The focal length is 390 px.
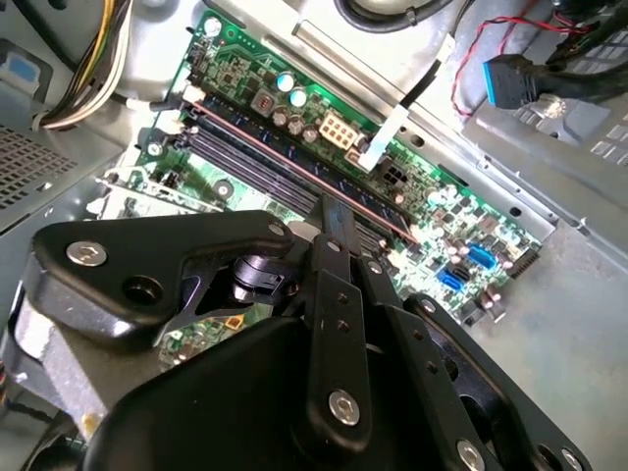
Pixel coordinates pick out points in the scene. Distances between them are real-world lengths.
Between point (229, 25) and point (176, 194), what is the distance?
0.09m

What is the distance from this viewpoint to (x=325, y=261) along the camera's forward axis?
0.368ft

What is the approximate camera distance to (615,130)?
13.1 cm

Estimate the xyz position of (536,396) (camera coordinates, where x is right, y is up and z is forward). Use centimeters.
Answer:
(12.5, -9.1, 21.6)

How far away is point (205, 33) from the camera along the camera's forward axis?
191mm

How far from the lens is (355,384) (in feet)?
0.23

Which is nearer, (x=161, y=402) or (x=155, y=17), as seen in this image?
(x=161, y=402)

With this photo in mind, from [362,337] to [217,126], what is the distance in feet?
0.52

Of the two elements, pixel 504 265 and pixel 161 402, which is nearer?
pixel 161 402

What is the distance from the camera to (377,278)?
12.2 centimetres

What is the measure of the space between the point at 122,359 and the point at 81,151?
17.2cm

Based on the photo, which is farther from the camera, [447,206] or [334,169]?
[447,206]

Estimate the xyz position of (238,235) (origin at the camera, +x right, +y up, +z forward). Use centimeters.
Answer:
(-1.9, 0.0, 9.9)

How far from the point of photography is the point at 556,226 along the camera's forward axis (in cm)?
25.9

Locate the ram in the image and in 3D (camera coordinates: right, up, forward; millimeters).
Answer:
(293, 162), at (-10, 36, 195)

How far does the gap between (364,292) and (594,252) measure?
0.19 meters

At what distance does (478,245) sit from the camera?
0.25 meters

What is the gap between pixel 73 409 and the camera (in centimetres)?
6.3
